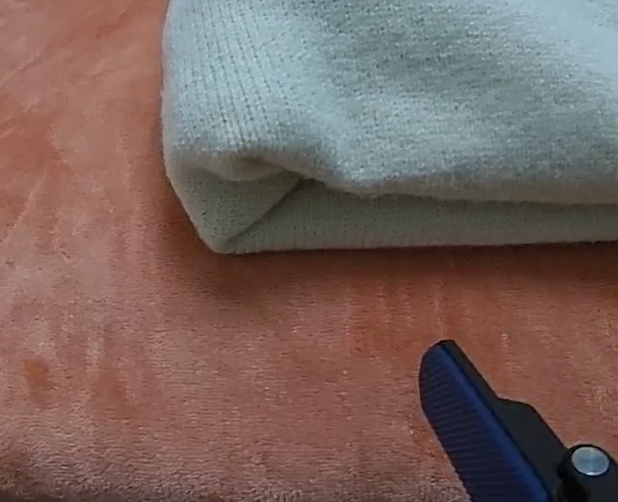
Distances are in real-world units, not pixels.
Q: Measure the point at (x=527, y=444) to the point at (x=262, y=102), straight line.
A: 0.09m
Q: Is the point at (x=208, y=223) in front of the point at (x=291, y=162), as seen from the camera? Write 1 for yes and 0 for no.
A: 0
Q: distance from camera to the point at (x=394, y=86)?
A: Roughly 0.14m.
